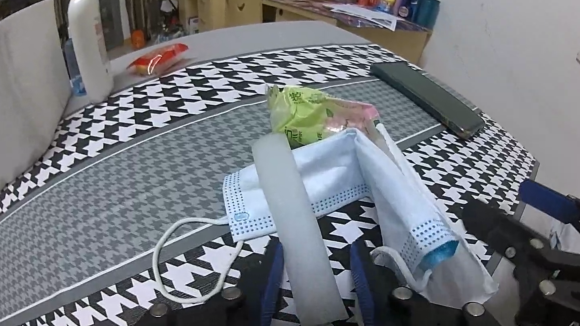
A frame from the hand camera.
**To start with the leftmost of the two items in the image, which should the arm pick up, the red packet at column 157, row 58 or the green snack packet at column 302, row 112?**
The red packet

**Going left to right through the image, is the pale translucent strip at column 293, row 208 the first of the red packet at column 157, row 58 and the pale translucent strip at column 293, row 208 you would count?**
No

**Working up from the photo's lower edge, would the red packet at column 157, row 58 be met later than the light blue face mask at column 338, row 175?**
Yes

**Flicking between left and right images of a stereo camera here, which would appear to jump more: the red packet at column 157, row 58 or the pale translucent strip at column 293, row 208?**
The pale translucent strip

